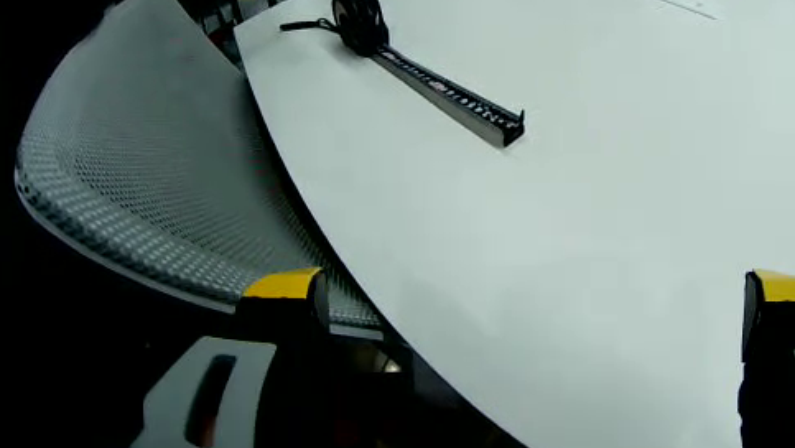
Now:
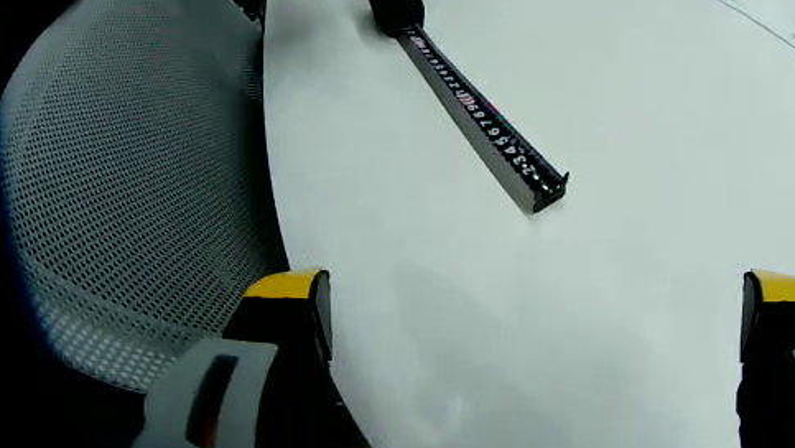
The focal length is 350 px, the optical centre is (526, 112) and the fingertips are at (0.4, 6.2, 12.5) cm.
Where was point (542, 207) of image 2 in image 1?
[510, 142]
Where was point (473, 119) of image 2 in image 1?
[447, 97]
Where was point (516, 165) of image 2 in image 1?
[486, 118]
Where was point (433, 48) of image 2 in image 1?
[402, 58]
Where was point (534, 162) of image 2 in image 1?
[497, 112]
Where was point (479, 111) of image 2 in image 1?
[450, 91]
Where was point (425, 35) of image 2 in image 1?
[393, 50]
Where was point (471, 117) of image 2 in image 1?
[446, 96]
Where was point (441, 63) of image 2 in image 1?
[411, 66]
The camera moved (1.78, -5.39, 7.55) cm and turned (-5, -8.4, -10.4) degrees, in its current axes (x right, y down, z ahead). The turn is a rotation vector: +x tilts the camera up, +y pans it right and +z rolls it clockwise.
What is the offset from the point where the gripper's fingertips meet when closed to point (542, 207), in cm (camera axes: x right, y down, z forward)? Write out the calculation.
In image 1: (510, 142)
Lens distortion: small
With the camera's turn undone = (510, 142) rotated by (5, 8.4, 10.4) degrees = (559, 113)
Shift in y = 113 - 207 = -94 px
Pixels from centre = 113 - 112 = 1 px
Depth = (focal length × move down - pixels from centre × move ahead) / shift = (350 × (-5.39) - 1 × 7.55) / (-94) = (-1886.5 - 7.55) / (-94) = -1894.05 / (-94) = 20.1 cm
Right of the camera = (x - centre x) × depth / focal length = (542 - 526) × 20.1 / 350 = 0.9 cm
Down from the camera = (y - centre y) × depth / focal length = (207 - 112) × 20.1 / 350 = 5.5 cm
From the fingertips = (right, down, depth) - fingertips = (0.9, 5.5, 20.1) - (0.4, 6.2, 12.5) = (0.5, -0.7, 7.6) cm
Between the fingers? no
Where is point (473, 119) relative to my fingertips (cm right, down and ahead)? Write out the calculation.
In image 1: (447, 97)
Lens distortion: small
With the camera's turn undone = (447, 97) rotated by (5, 8.4, 10.4) degrees = (506, 58)
Shift in y = 58 - 119 = -61 px
Pixels from centre = 58 - 112 = -54 px
Depth = (focal length × move down - pixels from centre × move ahead) / shift = (350 × (-5.39) - (-54) × 7.55) / (-61) = (-1886.5 - (-407.7)) / (-61) = -1478.8 / (-61) = 24.2 cm
Right of the camera = (x - centre x) × depth / focal length = (473 - 526) × 24.2 / 350 = -3.7 cm
Down from the camera = (y - centre y) × depth / focal length = (119 - 112) × 24.2 / 350 = 0.5 cm
From the fingertips = (right, down, depth) - fingertips = (-3.7, 0.5, 24.2) - (0.4, 6.2, 12.5) = (-4.1, -5.7, 11.7) cm
Between the fingers? no
